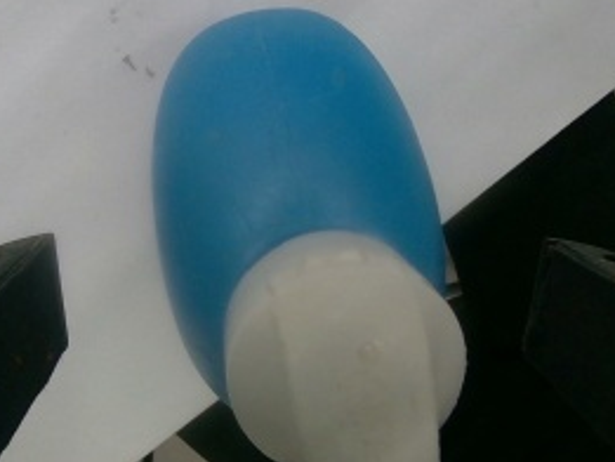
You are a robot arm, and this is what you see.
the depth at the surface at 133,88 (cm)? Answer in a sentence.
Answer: Along the camera's viewing axis, the surface at 133,88 is 22.5 centimeters out.
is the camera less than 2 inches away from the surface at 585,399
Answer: No.
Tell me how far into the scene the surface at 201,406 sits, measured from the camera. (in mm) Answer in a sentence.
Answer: The camera sees the surface at 201,406 at a depth of 292 millimeters.
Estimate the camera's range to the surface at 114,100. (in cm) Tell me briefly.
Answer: The surface at 114,100 sits 22.4 centimeters from the camera.
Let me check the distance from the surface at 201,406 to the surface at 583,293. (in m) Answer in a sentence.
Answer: The segment joining the surface at 201,406 and the surface at 583,293 has a length of 0.247 meters.
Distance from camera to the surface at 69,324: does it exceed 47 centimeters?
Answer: No.
